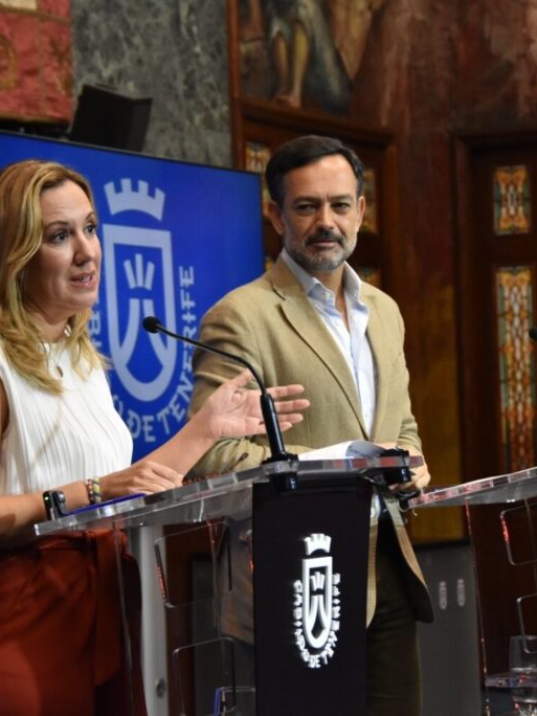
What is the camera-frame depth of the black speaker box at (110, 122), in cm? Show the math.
Edges: (74, 111), (149, 127)
Physical span parallel to the image plane ≈ 27.5 cm
Span in the image = √((149 - 74)² + (127 - 111)²) = 77 px
Focal length ≈ 2610 px
Depth = focal length · physical span / span in the image = 2610 · 27.5 / 77 = 932.1 cm
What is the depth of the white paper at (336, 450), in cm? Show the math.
Edges: (298, 454), (385, 448)
Physical span parallel to the image plane ≈ 13.4 cm
Span in the image = √((385 - 298)² + (454 - 448)²) = 87 px
Depth = focal length · physical span / span in the image = 2610 · 13.4 / 87 = 402.0 cm
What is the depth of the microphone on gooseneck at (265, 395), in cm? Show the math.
Edges: (152, 316), (286, 461)
Physical span parallel to the image plane ≈ 28.4 cm
Span in the image = √((286 - 152)² + (461 - 316)²) = 197 px
Depth = focal length · physical span / span in the image = 2610 · 28.4 / 197 = 376.3 cm
